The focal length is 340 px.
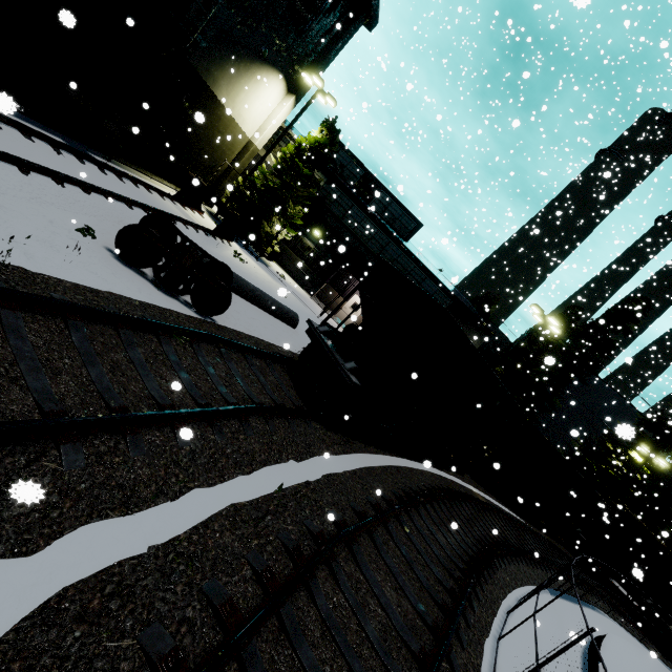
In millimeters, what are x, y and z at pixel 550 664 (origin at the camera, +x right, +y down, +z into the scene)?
(5462, 8347, 8547)

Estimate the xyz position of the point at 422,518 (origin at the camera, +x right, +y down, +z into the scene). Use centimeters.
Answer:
(234, 493, 909)

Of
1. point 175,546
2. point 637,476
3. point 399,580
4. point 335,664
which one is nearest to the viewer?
point 175,546

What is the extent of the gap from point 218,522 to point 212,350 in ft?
13.2

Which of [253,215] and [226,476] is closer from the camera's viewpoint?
[226,476]

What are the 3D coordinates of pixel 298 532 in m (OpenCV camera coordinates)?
(-0.57, 3.02, 5.16)

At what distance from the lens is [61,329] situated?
473cm

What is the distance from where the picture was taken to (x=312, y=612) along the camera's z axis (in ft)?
14.0

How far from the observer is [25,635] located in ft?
7.91

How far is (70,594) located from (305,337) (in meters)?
12.6

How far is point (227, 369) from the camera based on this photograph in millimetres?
7414

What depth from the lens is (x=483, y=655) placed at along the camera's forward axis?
21.5 feet

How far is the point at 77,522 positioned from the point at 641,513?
130ft

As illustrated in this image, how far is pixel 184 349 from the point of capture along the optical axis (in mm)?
6711

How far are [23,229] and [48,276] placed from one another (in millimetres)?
1356

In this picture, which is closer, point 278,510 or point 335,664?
point 335,664

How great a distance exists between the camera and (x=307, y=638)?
3.95 metres

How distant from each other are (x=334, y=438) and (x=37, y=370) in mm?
6529

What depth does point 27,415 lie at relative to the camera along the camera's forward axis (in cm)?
350

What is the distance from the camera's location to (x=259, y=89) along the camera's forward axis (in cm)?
1872

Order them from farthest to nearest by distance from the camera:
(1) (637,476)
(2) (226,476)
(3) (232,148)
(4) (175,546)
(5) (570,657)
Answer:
1. (1) (637,476)
2. (3) (232,148)
3. (5) (570,657)
4. (2) (226,476)
5. (4) (175,546)

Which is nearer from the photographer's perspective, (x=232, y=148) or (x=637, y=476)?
(x=232, y=148)

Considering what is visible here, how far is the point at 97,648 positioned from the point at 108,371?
127 inches
